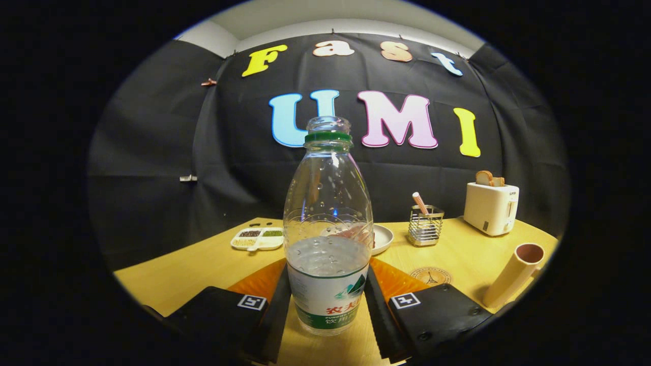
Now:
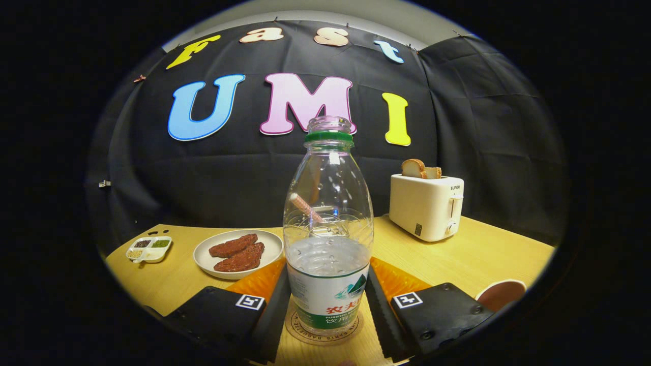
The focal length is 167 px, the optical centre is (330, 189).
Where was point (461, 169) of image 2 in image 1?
[521, 178]
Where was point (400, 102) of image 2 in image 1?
[468, 116]
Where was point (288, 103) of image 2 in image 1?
[382, 120]
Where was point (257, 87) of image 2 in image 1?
[352, 103]
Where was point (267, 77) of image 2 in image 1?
[359, 94]
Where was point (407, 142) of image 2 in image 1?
[477, 153]
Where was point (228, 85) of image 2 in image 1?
[325, 99]
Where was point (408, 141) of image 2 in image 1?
[478, 152]
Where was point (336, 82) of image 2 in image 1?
[416, 99]
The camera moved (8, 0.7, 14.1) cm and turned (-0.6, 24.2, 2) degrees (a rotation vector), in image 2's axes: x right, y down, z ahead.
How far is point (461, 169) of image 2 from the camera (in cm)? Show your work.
Match in image 1: (521, 178)
Lens distortion: too large to triangulate
Depth ≈ 67.0 cm
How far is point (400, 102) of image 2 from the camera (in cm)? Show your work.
Match in image 1: (468, 116)
Lens distortion: too large to triangulate
Depth ≈ 64.3 cm
